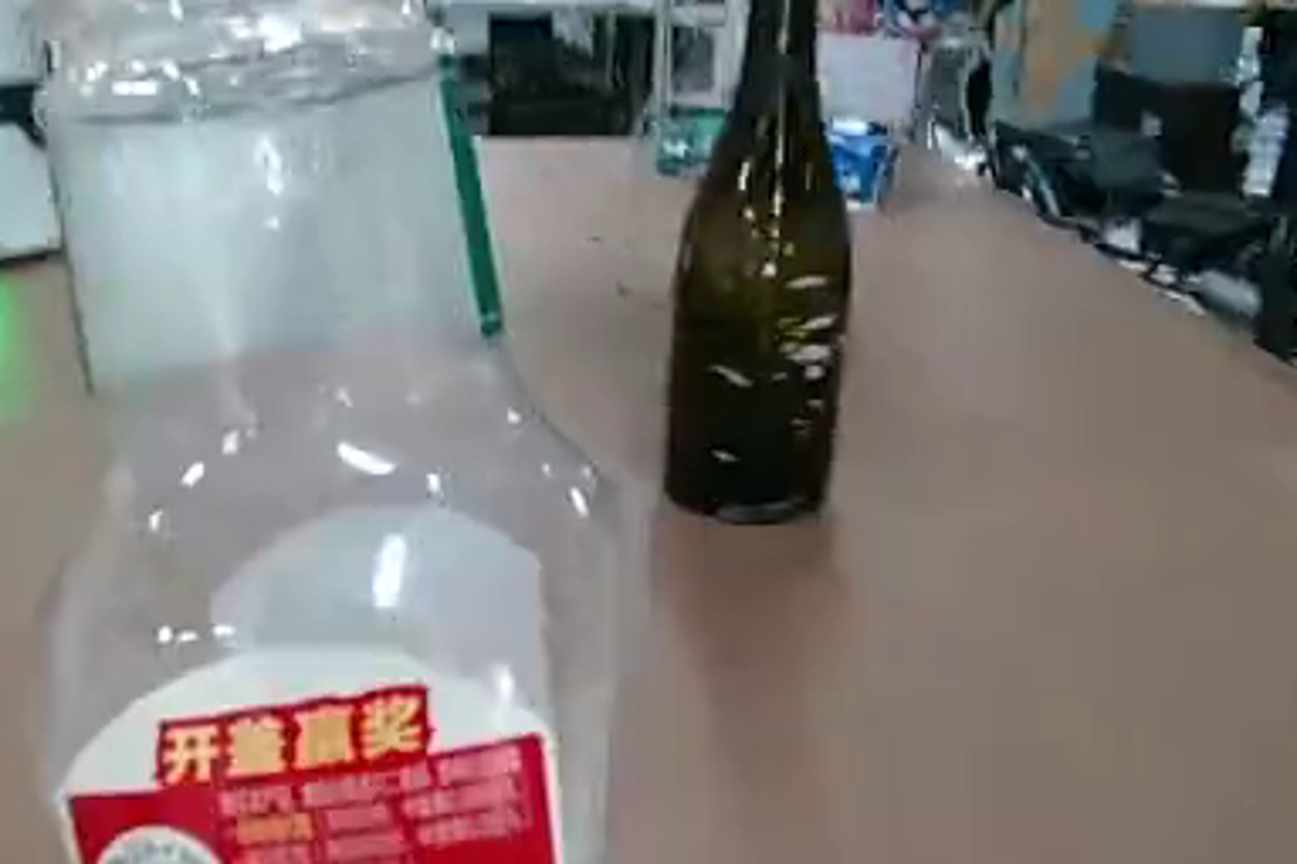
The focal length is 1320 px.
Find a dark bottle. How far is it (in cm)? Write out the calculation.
Location: (763, 259)
Endpoints: (697, 195), (846, 210)
Size in the image = sqrt((846 - 697)**2 + (210 - 195)**2) = 150 px
True size ~ 7.0 cm
Distance from the camera = focal length * true size / size in the image = 1320 * 7.0 / 150 = 61.6 cm
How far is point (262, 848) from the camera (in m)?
0.108
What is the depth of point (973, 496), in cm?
68.4
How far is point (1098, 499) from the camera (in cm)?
67.9
